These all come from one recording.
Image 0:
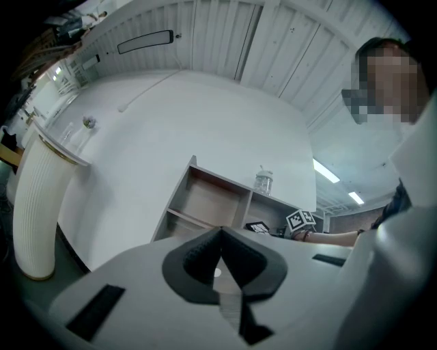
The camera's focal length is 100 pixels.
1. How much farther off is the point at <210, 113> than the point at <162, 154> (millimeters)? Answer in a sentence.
Behind the point at <162, 154>, at a greater camera distance, sits the point at <210, 113>, by 198 mm.
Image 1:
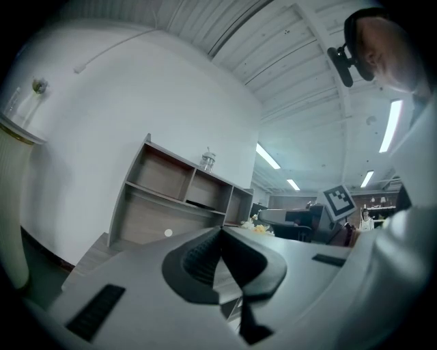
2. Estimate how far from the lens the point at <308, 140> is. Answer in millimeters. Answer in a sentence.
The range from the camera to the point at <308, 140> is 1804 mm.
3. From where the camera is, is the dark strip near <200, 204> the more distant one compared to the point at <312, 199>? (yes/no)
No
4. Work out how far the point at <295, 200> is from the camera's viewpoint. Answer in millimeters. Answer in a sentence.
Measured from the camera, the point at <295, 200> is 4291 mm away.
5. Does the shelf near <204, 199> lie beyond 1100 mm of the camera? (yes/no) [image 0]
No
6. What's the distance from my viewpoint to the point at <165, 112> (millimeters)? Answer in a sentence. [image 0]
In camera coordinates, the point at <165, 112> has a depth of 727 mm.
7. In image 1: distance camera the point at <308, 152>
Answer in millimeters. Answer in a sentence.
The point at <308, 152> appears at a camera distance of 2100 mm.
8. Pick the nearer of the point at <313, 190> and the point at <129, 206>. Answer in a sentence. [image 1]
Checking the point at <313, 190> against the point at <129, 206>, the one with less depth is the point at <129, 206>.
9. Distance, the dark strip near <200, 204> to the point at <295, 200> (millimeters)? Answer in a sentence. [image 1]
As the crow flies, the dark strip near <200, 204> to the point at <295, 200> is 5492 mm.
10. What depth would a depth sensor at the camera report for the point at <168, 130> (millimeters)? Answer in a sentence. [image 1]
Looking through the camera, the point at <168, 130> is about 624 mm away.
